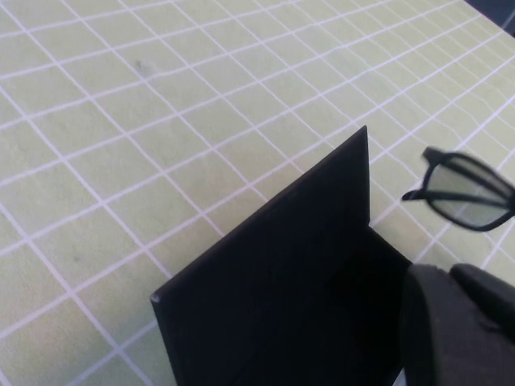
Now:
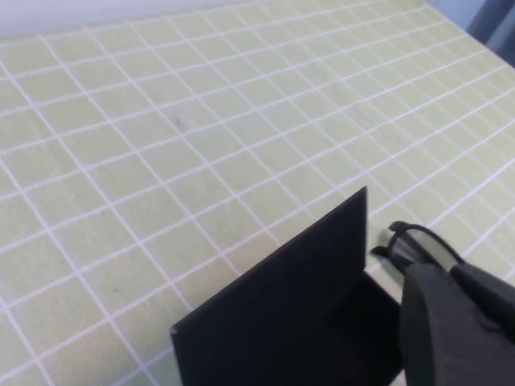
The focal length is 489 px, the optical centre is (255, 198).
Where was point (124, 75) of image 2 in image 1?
[71, 13]
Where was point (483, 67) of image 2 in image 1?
[459, 17]
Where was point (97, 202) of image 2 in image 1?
[46, 157]
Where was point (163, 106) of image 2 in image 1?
[120, 48]
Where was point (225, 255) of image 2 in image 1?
[206, 215]
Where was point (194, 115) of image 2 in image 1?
[158, 58]
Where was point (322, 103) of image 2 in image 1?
[300, 48]
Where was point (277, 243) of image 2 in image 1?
[264, 199]
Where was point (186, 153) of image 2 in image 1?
[151, 100]
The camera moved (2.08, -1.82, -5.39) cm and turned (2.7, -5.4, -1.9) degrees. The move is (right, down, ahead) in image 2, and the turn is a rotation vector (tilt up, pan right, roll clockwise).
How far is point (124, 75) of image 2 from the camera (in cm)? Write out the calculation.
In image 1: (71, 13)
Lens distortion: small
With the camera's turn undone = (71, 13) rotated by (-2.7, 5.4, 1.9) degrees = (130, 39)
Parallax in y = 39 − 75 = -36 px
Pixels from centre = 39 − 198 = -159 px
Depth = (focal length × move down − pixels from centre × move ahead) / parallax = (489 × (-1.82) − (-159) × (-5.39)) / (-36) = (-889.98 − 857.01) / (-36) = -1746.99 / (-36) = 48.5 cm
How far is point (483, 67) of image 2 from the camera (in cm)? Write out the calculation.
In image 1: (459, 17)
Lens distortion: small
With the camera's turn undone = (459, 17) rotated by (-2.7, 5.4, 1.9) degrees = (517, 43)
Parallax in x = 517 − 483 = 34 px
Pixels from centre = 517 − 255 = 262 px
Depth = (focal length × move right − pixels from centre × move ahead) / parallax = (489 × 2.08 − 262 × (-5.39)) / 34 = (1017.12 − (-1412.18)) / 34 = 2429.3 / 34 = 71.5 cm
